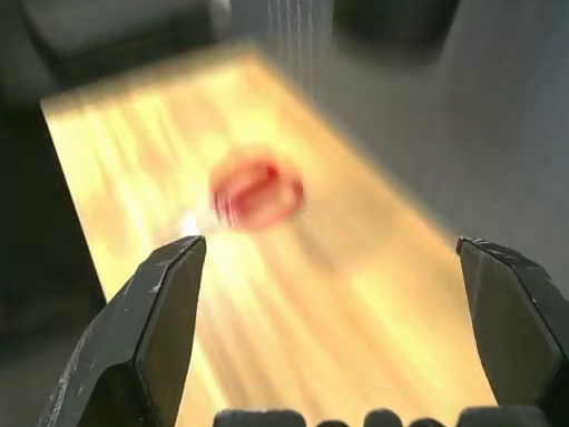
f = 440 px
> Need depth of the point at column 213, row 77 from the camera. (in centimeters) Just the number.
57.1
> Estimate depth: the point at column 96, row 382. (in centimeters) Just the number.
7.3
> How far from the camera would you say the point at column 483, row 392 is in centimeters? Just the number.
29.0
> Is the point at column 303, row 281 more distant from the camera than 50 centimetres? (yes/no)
No
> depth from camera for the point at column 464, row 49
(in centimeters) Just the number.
30.1
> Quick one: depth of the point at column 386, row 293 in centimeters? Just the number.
34.8
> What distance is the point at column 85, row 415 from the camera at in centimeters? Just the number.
6.9
